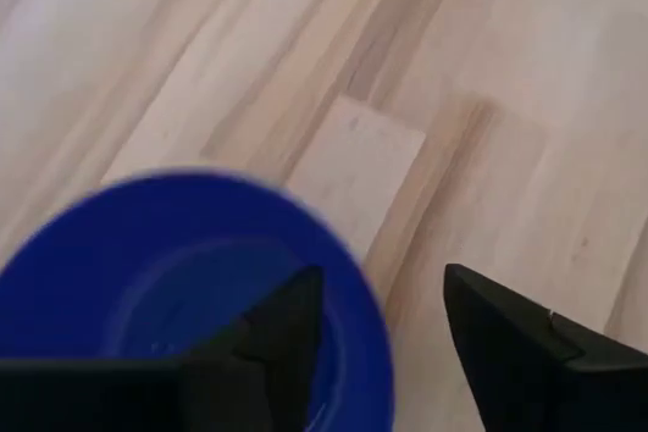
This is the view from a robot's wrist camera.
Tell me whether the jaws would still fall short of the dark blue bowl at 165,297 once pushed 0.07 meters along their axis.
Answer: No.
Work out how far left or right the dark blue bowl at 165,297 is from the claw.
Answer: 8.1 centimeters to the left.
